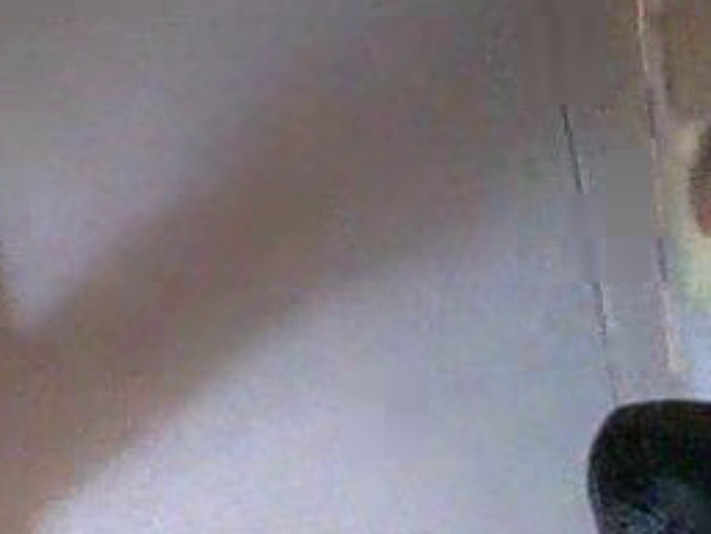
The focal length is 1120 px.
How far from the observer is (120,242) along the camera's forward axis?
45.4cm

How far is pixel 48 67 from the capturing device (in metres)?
0.438

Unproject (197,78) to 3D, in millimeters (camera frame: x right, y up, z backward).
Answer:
(-66, 78, -459)

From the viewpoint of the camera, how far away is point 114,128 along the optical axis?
1.475 feet

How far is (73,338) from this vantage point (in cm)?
45.0

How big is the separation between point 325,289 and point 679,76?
0.168 metres

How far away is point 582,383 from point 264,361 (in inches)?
5.42

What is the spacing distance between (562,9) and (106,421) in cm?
25.6

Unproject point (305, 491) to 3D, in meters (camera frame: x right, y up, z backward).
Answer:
(-0.022, -0.098, -0.482)

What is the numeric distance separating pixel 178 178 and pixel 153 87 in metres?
0.039

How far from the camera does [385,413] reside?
491 mm

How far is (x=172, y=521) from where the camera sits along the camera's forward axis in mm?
465

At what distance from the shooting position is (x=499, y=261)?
494 millimetres

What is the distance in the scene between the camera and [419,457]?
49.4 centimetres

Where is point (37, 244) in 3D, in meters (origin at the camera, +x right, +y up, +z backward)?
(-0.130, 0.009, -0.442)

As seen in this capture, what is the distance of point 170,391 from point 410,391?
0.346ft

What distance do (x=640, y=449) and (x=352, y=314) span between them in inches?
15.22

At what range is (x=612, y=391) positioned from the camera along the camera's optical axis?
50.0 centimetres
